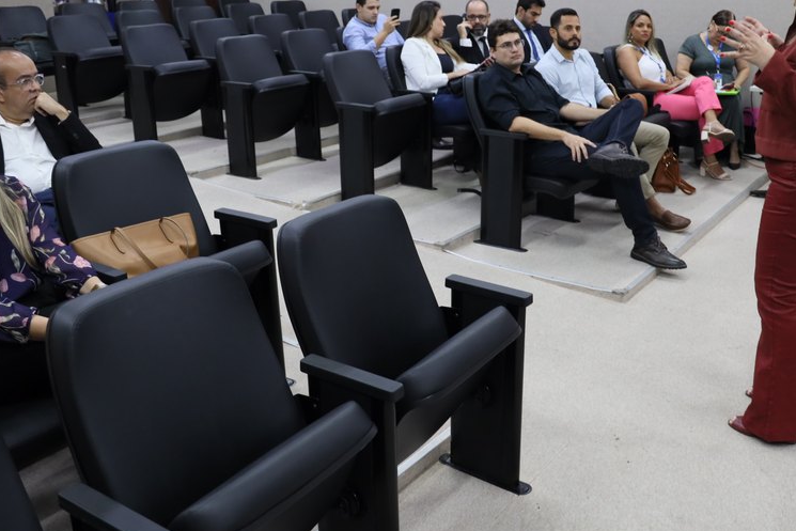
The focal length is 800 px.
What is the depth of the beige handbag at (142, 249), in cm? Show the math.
Opposite edges: (76, 252), (193, 221)
Real size ~ 34.0 cm
Apparent size = sqrt((193 - 76)**2 + (252 - 221)**2) = 121 px
Distance from the camera = focal length * real size / apparent size = 800 * 34.0 / 121 = 224.8 cm
